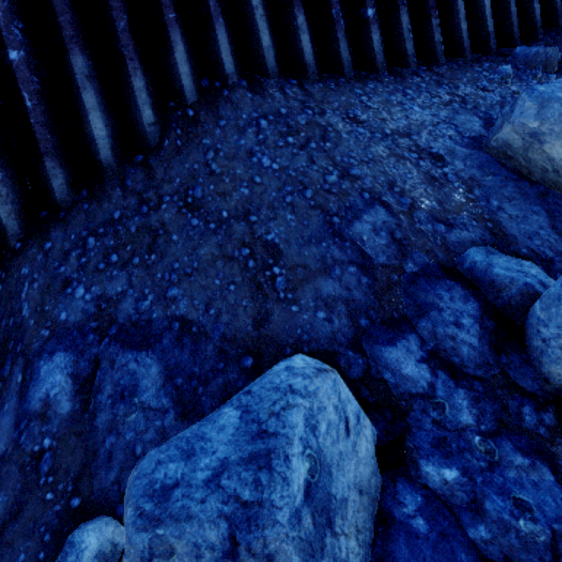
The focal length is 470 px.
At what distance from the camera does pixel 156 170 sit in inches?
178

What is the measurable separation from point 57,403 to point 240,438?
1.78m

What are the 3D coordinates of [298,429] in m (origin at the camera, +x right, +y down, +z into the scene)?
(0.08, 0.69, 2.22)

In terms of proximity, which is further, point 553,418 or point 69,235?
point 69,235

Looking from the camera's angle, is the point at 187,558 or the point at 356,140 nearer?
the point at 187,558

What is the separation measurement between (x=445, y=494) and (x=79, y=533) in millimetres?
1952

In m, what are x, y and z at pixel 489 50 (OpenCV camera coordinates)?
(2.96, -3.28, 6.45)

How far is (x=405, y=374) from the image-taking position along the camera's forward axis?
3193 millimetres

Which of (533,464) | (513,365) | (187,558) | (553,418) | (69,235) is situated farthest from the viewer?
(69,235)

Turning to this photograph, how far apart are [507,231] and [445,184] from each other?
2.26ft

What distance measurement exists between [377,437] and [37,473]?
222 centimetres

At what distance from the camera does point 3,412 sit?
11.8 feet

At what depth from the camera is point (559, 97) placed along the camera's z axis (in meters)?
3.62

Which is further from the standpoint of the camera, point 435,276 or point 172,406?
point 435,276

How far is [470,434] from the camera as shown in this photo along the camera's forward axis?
9.39 ft

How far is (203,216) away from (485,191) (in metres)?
2.56

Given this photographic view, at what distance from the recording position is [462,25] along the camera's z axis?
617 centimetres

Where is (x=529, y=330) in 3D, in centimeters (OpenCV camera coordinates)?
(168, 33, 319)

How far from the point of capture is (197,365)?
11.1 feet

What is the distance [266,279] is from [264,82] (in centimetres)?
260

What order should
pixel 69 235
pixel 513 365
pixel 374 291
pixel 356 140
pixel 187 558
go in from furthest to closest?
pixel 356 140 → pixel 69 235 → pixel 374 291 → pixel 513 365 → pixel 187 558

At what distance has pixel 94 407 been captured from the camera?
3.31m

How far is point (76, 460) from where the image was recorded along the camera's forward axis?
3119mm
